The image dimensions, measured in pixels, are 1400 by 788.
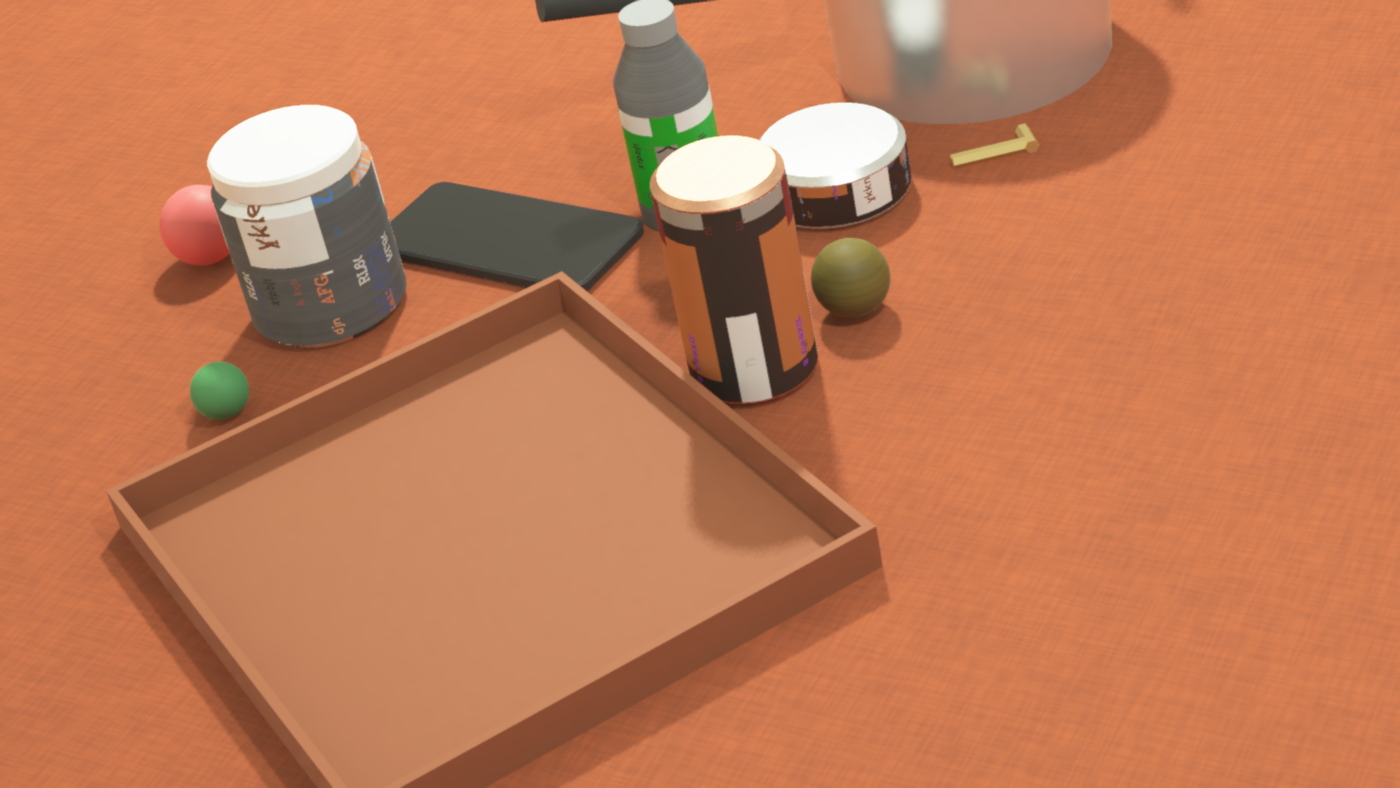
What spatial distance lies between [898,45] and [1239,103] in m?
0.19

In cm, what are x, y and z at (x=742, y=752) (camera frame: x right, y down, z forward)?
(1.8, 15.1, 106.2)

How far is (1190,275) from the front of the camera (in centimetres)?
128.5

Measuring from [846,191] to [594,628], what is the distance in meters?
0.33

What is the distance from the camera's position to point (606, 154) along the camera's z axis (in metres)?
1.49

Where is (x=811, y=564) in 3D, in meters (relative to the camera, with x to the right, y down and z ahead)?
(0.050, 0.076, 1.118)

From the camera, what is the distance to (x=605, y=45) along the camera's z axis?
5.235 feet

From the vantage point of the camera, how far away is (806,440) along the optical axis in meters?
1.23

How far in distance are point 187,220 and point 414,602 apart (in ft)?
1.17

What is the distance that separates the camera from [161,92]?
1.65 m

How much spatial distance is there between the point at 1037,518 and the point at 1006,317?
163 mm

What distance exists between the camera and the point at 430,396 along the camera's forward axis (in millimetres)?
1308

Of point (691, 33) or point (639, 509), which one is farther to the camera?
point (691, 33)

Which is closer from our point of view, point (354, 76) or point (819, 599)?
point (819, 599)

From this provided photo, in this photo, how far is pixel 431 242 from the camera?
4.665 ft

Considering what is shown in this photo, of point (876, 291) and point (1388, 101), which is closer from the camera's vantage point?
point (876, 291)

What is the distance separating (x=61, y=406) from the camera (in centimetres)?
136.6
